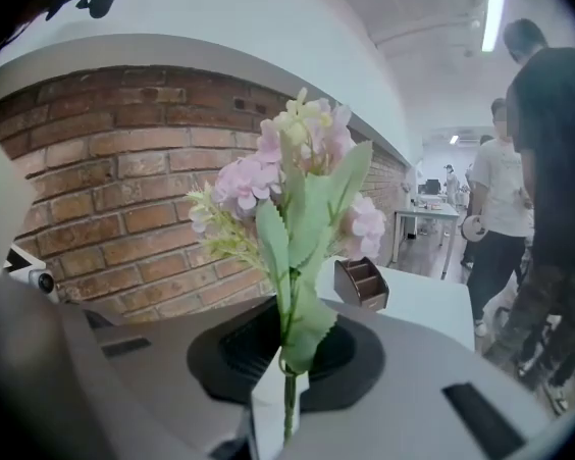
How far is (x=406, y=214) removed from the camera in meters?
1.538

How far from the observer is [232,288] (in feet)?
1.393

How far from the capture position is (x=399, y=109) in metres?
1.227

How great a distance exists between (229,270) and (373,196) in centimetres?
113.2

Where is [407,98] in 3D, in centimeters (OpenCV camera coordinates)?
(201.4, -221.7, 166.2)

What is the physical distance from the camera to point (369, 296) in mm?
377

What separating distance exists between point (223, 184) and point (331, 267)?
620mm

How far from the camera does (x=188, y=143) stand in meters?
0.300

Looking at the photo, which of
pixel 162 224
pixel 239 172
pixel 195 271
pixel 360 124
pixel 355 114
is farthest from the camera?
pixel 360 124

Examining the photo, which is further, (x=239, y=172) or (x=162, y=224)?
(x=162, y=224)

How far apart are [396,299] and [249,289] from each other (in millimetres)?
455

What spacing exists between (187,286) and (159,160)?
0.994ft

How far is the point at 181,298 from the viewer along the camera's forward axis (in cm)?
33.3

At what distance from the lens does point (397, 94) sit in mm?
1214

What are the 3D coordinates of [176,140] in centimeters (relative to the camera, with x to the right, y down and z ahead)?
(-25.9, -20.4, 28.2)

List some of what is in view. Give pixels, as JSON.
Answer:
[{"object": "stem", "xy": [289, 387]}]

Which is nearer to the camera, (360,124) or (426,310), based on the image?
(426,310)

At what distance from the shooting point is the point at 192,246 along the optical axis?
343mm
